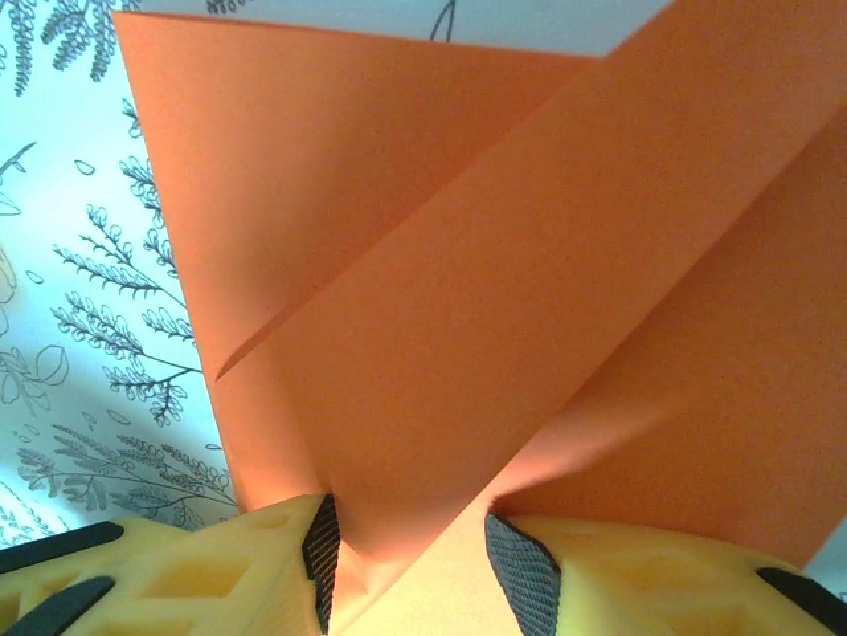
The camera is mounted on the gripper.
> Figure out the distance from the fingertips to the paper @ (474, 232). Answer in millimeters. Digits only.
57
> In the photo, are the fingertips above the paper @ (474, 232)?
no
